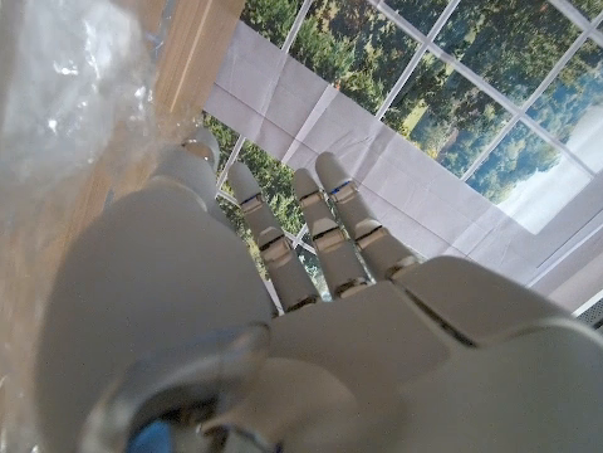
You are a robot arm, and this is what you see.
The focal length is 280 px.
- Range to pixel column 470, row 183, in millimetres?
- Approximately 576 millimetres.
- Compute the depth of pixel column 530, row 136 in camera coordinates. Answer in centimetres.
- Approximately 54.7 centimetres.
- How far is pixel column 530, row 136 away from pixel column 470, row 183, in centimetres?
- Approximately 11.1 centimetres.
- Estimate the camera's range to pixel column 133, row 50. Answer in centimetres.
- Approximately 20.7 centimetres.
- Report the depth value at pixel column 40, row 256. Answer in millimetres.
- Approximately 208 millimetres.
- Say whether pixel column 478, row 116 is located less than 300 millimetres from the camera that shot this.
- No.
